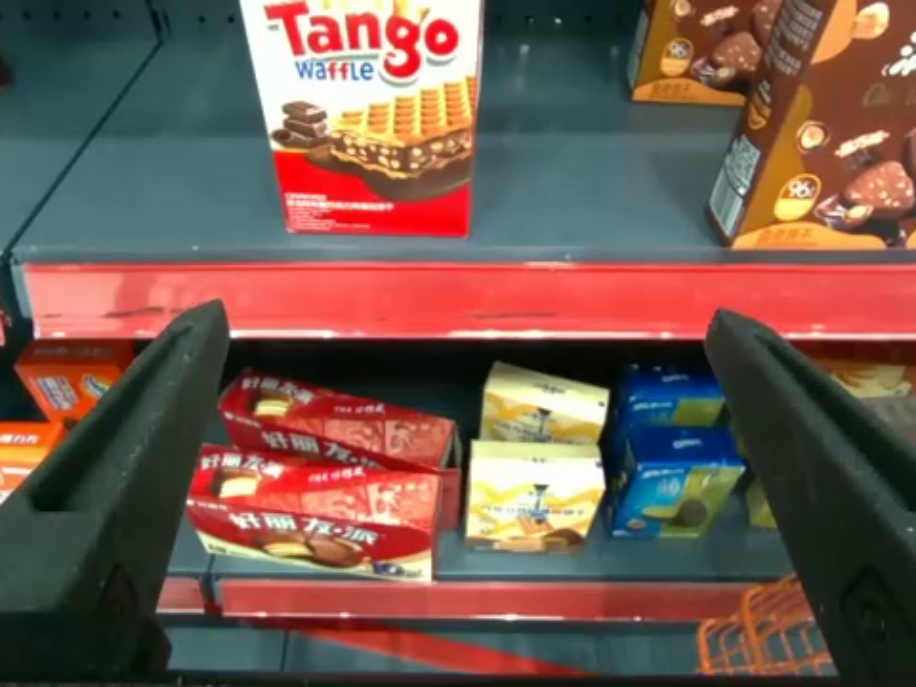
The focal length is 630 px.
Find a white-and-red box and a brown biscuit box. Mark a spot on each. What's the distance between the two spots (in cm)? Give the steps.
White-and-red box: pixel (365, 63), depth ~ 30.3 cm
Brown biscuit box: pixel (701, 39), depth ~ 45.1 cm
Difference in the image plane ~ 24.6 cm
Depth difference = 45.1 - 30.3 = 14.8 cm
Straight-line distance = sqrt(difference in the image plane**2 + depth difference**2) = sqrt(24.6**2 + 14.8**2) = 28.7 cm
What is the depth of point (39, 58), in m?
0.535
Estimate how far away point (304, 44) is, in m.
0.298
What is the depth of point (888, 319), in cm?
36.1
